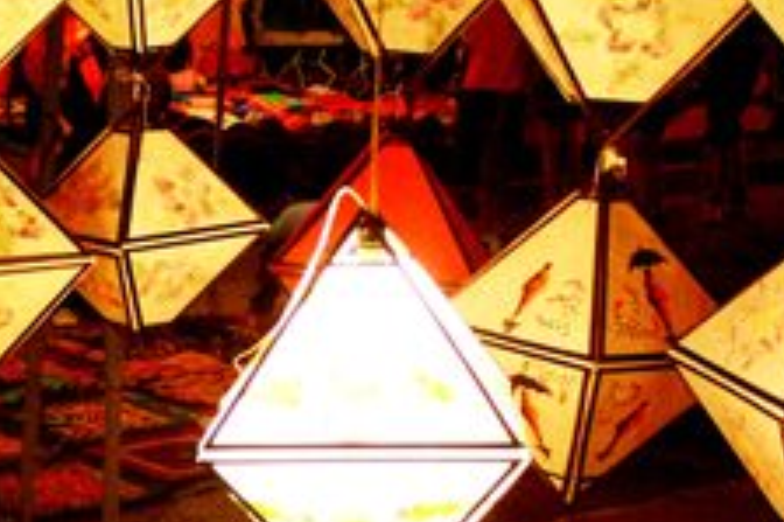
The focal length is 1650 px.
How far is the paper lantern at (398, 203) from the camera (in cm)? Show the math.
Endpoints: (277, 252), (482, 252)
Actual size ≈ 33.7 cm
Apparent size = 482 - 277 = 205 px
Depth = focal length × actual size / apparent size = 1650 × 33.7 / 205 = 271.2 cm
